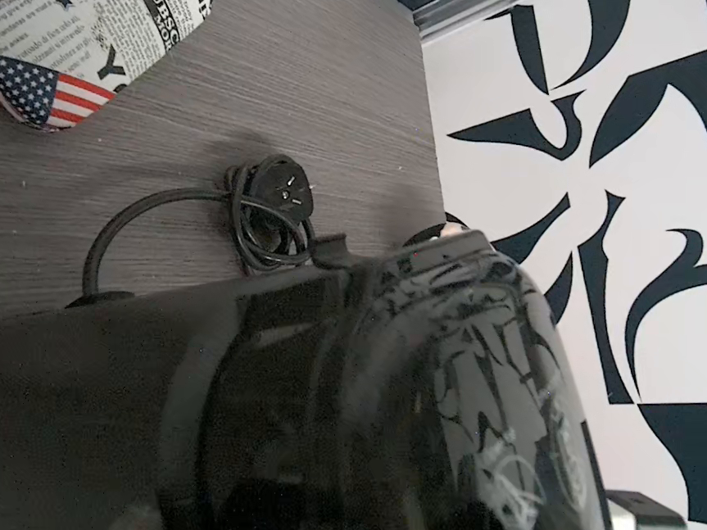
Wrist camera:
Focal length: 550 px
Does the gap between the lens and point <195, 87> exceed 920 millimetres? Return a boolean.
False
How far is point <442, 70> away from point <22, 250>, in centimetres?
~59.9 centimetres.
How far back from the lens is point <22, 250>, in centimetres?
~26.3 centimetres.
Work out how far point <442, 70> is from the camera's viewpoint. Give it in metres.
~0.734 metres.
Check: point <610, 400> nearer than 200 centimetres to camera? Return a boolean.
True
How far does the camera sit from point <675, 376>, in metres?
~0.585 metres.
